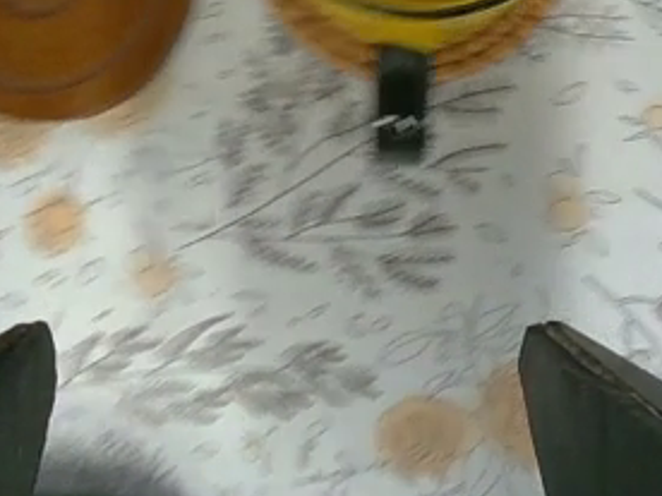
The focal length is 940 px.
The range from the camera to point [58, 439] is 12.8 in.
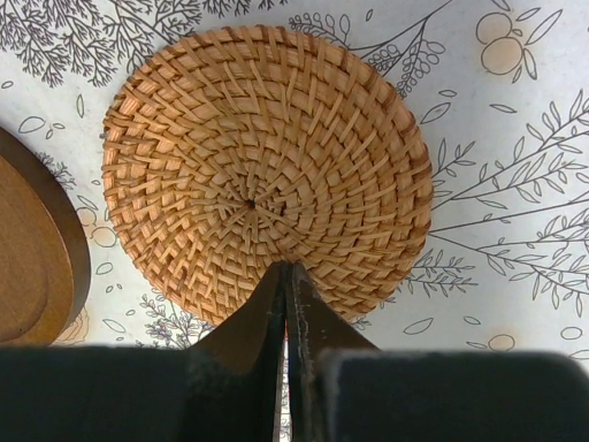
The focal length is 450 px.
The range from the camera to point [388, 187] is 5.3 in.
